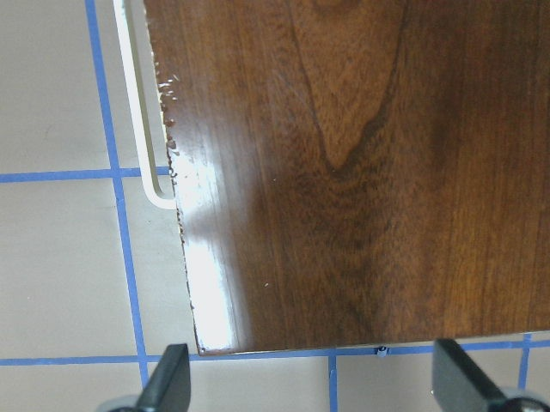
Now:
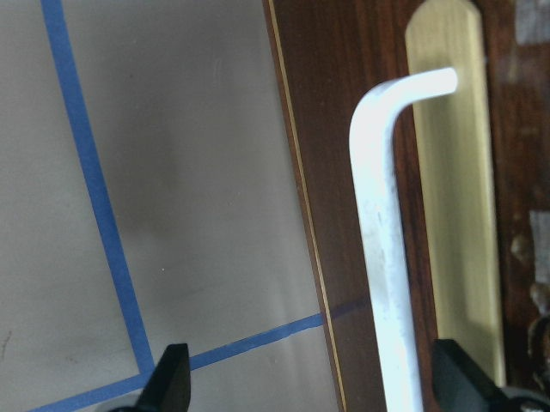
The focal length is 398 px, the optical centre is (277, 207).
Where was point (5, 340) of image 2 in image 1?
[47, 129]
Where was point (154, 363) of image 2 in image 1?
[119, 165]
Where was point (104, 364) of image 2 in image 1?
[93, 157]
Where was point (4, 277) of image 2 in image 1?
[50, 95]
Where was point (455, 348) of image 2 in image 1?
on the gripper
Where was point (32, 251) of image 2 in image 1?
[64, 83]
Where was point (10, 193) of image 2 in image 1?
[57, 50]
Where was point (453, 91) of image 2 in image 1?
out of view
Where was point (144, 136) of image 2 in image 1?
hidden
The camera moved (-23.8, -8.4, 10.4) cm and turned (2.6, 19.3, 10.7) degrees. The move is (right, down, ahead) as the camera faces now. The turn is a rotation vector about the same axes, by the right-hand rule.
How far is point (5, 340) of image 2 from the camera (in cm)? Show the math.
In image 1: (47, 129)
Lens distortion: small
Without the rotation = (47, 129) rotated by (-2.6, -19.3, -10.7) degrees = (-197, 198)
Disparity in x = -197 − 5 = -202 px
Pixels from centre = -197 − 277 = -474 px
Depth = (focal length × move right − pixels from centre × move ahead) ÷ disparity = (398 × (-23.8) − (-474) × 10.4) ÷ (-202) = (-9472.4 − (-4929.6)) ÷ (-202) = -4542.8 ÷ (-202) = 22.5 cm
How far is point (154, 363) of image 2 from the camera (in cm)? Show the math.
In image 1: (119, 165)
Lens distortion: small
Without the rotation = (119, 165) rotated by (-2.6, -19.3, -10.7) degrees = (-72, 227)
Disparity in x = -72 − 154 = -226 px
Pixels from centre = -72 − 277 = -349 px
Depth = (focal length × move right − pixels from centre × move ahead) ÷ disparity = (398 × (-23.8) − (-349) × 10.4) ÷ (-226) = (-9472.4 − (-3629.6)) ÷ (-226) = -5842.8 ÷ (-226) = 25.9 cm
